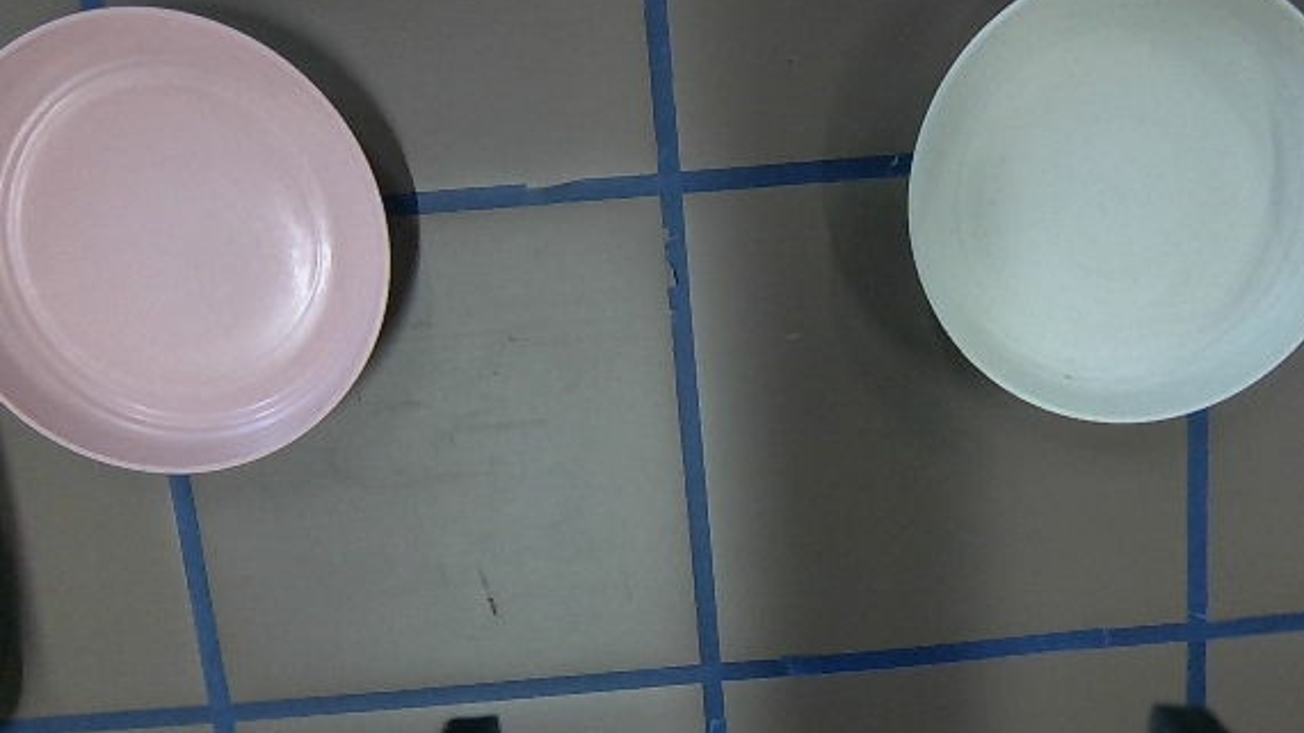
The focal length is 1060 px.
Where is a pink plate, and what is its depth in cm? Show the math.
Position in the image: (195, 266)
Edges: (194, 17), (194, 471)
Size in the image = 471 - 17 = 454 px
Real size ~ 19.8 cm
Distance from the camera = focal length * real size / size in the image = 1060 * 19.8 / 454 = 46.2 cm
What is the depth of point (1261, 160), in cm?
47.5
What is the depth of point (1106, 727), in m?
0.53
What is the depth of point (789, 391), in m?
0.50
